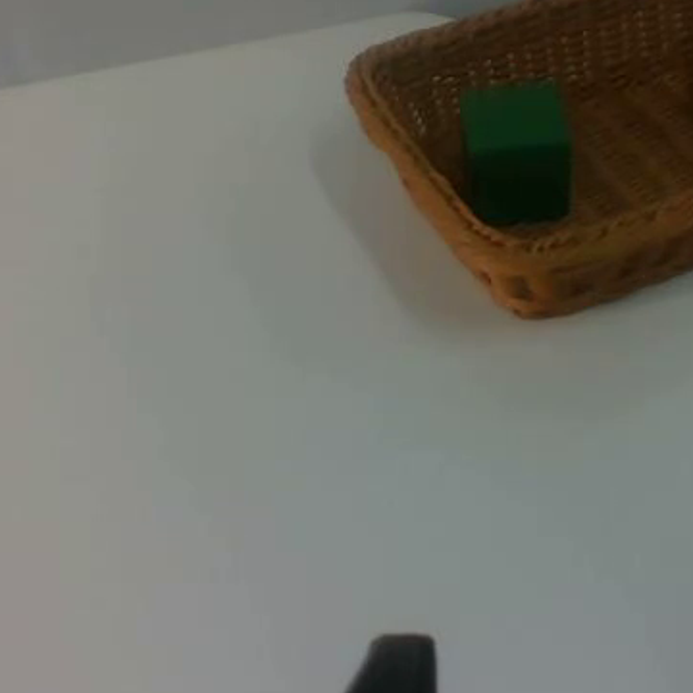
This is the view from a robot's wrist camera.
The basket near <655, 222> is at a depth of 52.1 cm.
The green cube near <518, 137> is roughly 5.0 cm across.
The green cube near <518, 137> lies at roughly 56.8 cm from the camera.
